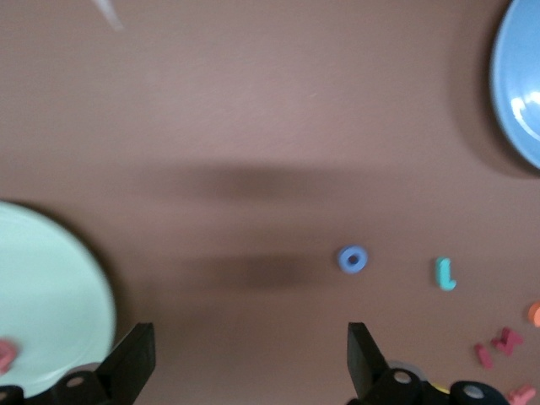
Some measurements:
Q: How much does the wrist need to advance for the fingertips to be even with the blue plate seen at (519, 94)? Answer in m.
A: 0.131
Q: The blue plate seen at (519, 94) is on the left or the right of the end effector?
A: right
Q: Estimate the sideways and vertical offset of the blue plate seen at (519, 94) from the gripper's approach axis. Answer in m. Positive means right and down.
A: 0.224, -0.149
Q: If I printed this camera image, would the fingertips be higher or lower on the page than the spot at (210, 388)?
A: higher
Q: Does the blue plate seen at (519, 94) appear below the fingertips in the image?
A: no
